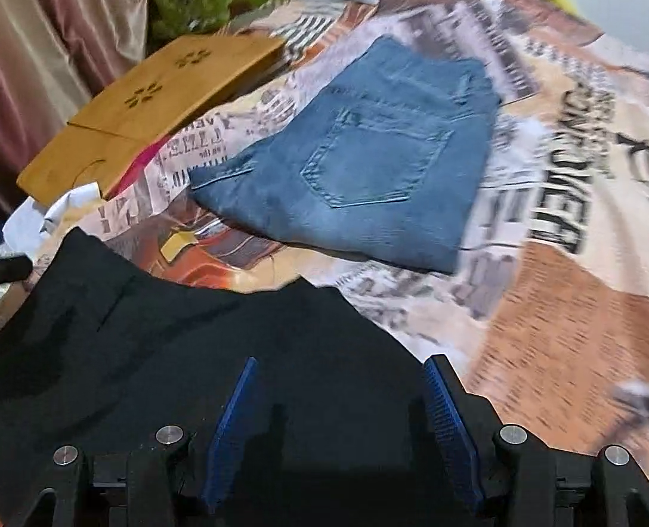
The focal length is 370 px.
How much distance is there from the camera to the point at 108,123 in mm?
537

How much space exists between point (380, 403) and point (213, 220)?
0.825 ft

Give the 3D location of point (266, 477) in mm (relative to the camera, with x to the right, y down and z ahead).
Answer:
(-22, 79, 119)

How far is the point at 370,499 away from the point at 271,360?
8.0cm

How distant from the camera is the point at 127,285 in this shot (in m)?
0.251

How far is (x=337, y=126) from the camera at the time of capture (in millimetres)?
359

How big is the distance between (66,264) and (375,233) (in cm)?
26.1

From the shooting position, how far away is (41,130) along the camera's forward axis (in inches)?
42.28

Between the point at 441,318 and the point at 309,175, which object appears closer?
the point at 441,318

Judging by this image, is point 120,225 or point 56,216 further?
point 56,216

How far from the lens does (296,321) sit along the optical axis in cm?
18.8

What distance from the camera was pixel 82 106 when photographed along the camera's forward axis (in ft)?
3.899

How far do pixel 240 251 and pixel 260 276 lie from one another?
37 millimetres

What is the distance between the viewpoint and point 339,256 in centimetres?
28.5

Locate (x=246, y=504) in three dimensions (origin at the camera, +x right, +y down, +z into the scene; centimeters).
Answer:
(-2.9, 8.6, 11.0)

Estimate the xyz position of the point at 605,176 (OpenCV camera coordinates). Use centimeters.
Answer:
(23.5, -7.5, 23.8)

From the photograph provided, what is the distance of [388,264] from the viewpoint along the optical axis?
10.37 inches

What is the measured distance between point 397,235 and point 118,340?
0.685ft

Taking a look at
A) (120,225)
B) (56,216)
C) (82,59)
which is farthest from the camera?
(82,59)

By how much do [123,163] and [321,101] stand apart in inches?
11.75

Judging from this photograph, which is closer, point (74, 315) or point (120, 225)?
point (74, 315)

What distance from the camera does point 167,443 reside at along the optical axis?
0.069m

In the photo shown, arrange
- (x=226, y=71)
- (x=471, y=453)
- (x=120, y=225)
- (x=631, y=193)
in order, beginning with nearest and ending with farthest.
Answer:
(x=471, y=453) → (x=631, y=193) → (x=120, y=225) → (x=226, y=71)
